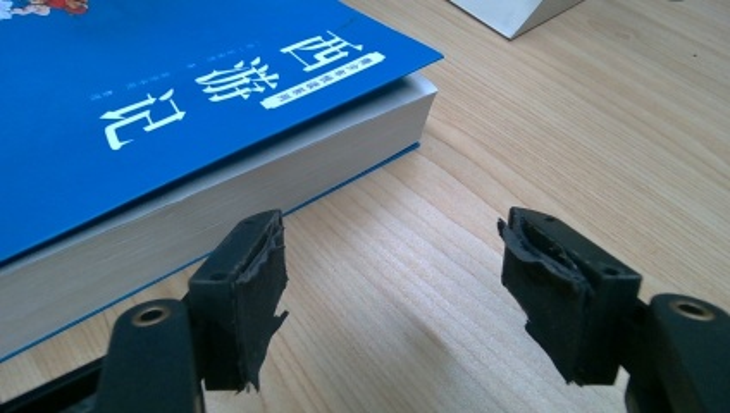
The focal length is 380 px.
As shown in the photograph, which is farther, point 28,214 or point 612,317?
point 28,214

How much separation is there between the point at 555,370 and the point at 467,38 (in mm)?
185

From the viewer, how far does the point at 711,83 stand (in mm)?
224

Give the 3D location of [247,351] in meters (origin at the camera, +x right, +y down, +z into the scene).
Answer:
(-0.021, 0.026, 0.067)

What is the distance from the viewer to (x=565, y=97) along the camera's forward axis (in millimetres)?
202

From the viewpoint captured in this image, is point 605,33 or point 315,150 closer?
point 315,150

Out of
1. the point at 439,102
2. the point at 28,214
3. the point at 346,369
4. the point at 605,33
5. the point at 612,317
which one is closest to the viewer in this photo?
the point at 612,317

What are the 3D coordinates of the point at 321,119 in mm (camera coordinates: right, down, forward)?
(-14, -29, 125)

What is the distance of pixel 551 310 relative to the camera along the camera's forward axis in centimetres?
7.5

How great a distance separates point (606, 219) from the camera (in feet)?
0.524

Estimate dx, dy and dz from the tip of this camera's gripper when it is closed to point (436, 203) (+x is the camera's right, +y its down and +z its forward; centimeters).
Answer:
(2.1, -0.8, 4.3)

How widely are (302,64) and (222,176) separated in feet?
0.171

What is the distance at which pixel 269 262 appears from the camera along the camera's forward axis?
7.9cm

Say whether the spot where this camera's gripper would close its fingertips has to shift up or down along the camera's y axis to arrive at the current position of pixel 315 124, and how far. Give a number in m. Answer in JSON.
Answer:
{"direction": "up", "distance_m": 0.034}

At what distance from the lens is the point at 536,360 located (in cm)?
12.5

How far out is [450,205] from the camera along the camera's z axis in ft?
0.510

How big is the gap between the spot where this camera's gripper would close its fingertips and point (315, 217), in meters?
0.044

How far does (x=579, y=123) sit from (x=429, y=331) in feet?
0.459

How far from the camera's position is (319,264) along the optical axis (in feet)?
0.444

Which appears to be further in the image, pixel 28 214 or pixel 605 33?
pixel 605 33

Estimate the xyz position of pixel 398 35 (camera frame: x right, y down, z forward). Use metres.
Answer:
(0.013, -0.064, 0.140)

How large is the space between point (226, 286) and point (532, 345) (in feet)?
0.357

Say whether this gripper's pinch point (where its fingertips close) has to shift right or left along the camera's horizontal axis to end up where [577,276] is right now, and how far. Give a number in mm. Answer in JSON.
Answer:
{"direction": "right", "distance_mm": 31}

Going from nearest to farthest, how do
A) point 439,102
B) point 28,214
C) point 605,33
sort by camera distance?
point 28,214, point 439,102, point 605,33

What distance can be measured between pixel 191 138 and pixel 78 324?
0.069 m

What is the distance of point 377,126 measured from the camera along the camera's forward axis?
13.7 centimetres
